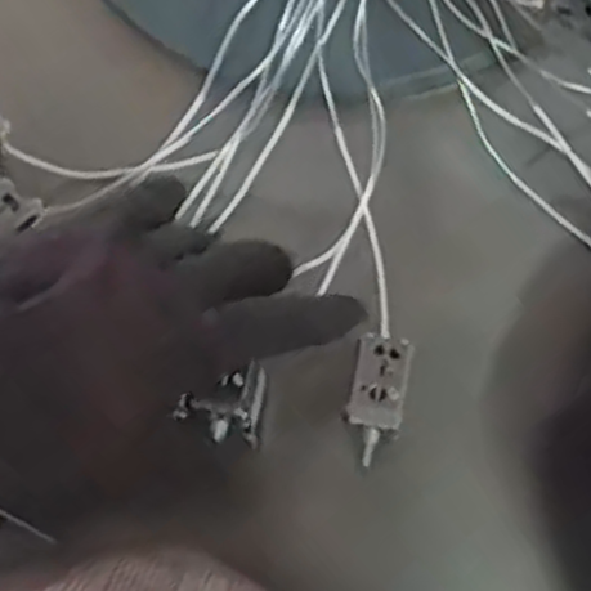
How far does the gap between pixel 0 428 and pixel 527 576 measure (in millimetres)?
252

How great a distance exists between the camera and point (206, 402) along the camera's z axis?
389mm

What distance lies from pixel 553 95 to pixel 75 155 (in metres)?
0.245

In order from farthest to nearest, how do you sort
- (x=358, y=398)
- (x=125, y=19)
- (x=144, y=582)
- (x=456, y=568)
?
1. (x=125, y=19)
2. (x=456, y=568)
3. (x=358, y=398)
4. (x=144, y=582)

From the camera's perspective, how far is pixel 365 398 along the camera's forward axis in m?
0.387

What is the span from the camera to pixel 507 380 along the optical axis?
0.459 metres

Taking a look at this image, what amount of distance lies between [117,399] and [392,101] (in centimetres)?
22.8

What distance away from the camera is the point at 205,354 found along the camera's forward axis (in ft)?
1.201

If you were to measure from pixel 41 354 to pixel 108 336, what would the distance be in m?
0.024

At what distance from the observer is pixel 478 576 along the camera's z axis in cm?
44.4

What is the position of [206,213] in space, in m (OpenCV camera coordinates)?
(-0.043, -0.039, 0.476)

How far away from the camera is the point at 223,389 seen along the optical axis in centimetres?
39.4

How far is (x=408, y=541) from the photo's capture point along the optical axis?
461 millimetres

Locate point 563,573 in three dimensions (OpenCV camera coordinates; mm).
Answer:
(126, 131, 430)

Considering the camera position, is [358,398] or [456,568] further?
[456,568]

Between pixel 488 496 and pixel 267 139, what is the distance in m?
0.204

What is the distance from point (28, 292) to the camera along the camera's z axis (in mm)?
350

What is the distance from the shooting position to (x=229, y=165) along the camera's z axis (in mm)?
475

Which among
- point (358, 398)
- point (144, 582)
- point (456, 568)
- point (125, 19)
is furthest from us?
point (125, 19)

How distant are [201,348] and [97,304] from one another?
41 millimetres

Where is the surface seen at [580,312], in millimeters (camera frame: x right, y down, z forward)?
(136, 8, 446)
